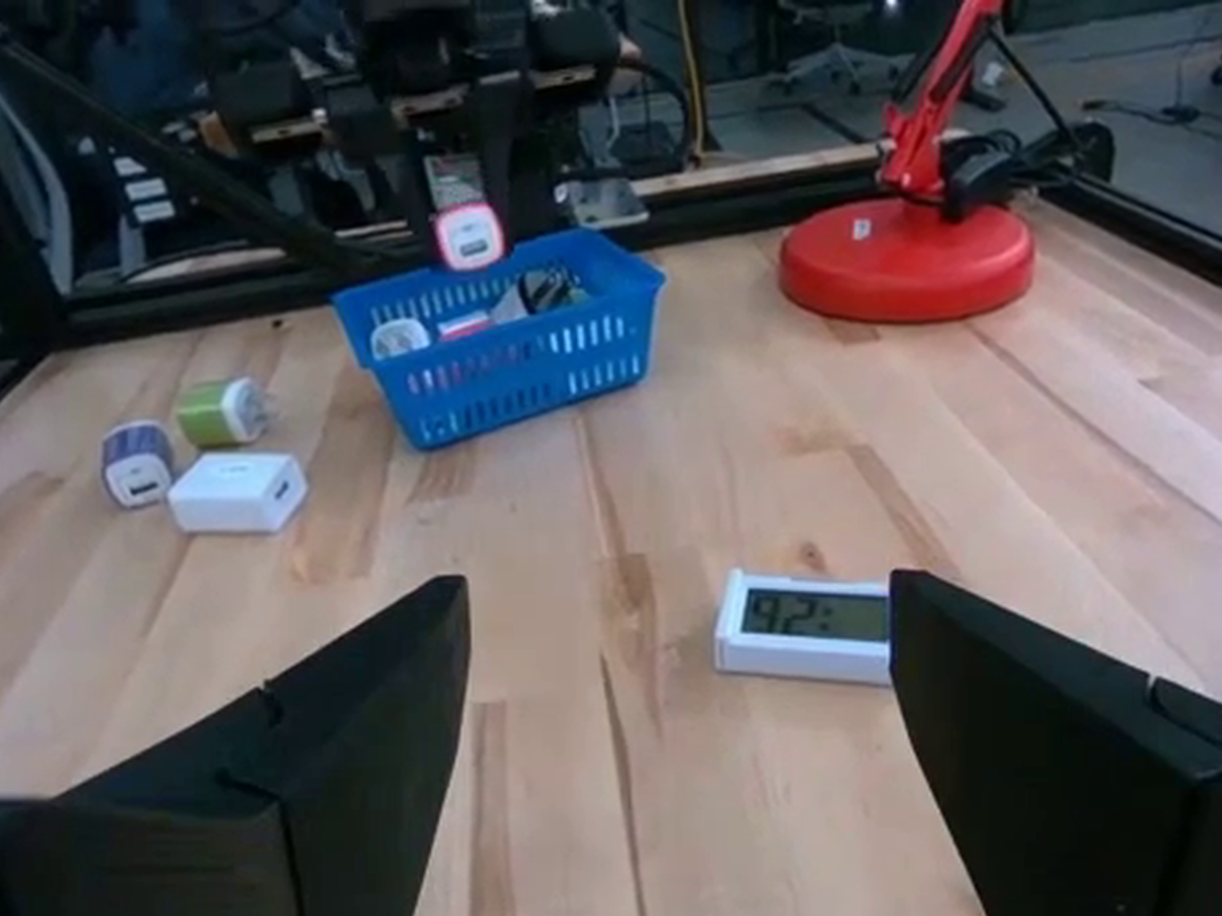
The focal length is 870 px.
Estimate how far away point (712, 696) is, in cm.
27.7
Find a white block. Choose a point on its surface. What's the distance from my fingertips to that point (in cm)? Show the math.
Where the fingertips would meet: at (698, 620), depth ≈ 10.9 cm
White block: at (238, 493), depth ≈ 38.0 cm
Ahead = object depth − fingertip depth = 38.0 − 10.9 = 27.1 cm
Right of the fingertips ≈ -17.5 cm
Down from the fingertips ≈ -0.9 cm
Total distance = √(ahead² + right² + down²) = √(27.1² + (-17.5)² + (-0.9)²) = 32.3 cm
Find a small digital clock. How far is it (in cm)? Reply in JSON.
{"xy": [800, 627], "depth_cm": 27.9}
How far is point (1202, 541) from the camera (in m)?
0.305
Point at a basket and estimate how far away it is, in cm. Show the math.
Position in the image: (533, 363)
Edges: (374, 373), (657, 296)
Size in pixels = √((657 − 374)² + (373 − 296)²) = 293 px
Physical size ≈ 13.9 cm
Distance = focal length × physical size ÷ size in pixels = 870 × 13.9 ÷ 293 = 41.3 cm
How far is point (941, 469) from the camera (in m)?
0.360
